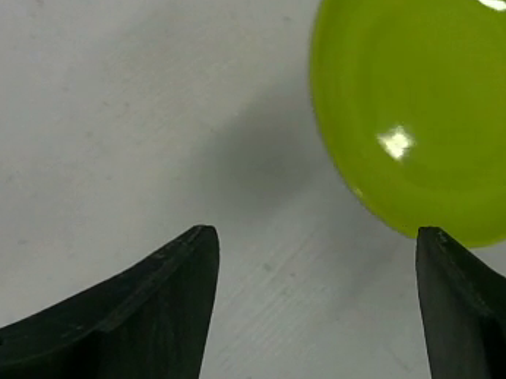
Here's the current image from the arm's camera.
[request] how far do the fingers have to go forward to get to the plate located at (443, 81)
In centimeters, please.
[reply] about 12cm
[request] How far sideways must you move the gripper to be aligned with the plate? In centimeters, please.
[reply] 6cm right
